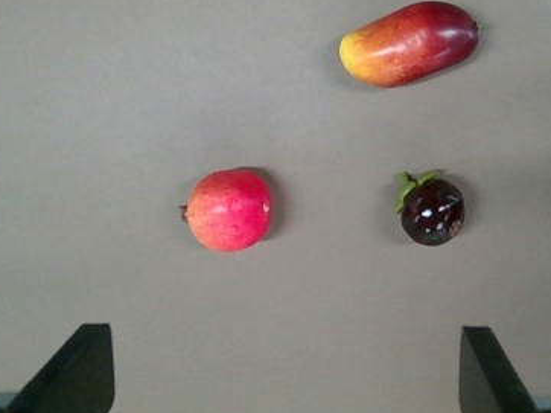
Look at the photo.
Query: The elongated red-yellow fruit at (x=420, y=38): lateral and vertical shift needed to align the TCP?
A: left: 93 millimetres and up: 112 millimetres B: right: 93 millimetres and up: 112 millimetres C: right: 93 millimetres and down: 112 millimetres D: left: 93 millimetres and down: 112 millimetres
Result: B
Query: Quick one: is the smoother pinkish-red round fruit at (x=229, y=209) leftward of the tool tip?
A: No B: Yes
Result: B
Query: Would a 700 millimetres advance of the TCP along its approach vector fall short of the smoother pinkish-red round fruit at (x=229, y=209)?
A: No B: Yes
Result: A
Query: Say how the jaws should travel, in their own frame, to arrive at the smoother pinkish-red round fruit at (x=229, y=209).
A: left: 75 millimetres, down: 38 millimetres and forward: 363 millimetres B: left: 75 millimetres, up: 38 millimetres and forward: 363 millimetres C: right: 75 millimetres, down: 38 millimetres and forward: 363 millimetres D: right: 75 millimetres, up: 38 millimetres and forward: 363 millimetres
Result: A
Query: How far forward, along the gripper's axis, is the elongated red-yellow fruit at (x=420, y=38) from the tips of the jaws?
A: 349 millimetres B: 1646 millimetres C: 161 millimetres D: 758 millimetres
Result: A
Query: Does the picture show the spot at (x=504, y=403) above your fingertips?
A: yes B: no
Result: B
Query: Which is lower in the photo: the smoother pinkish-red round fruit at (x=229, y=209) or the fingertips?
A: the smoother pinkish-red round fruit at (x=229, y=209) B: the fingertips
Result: B
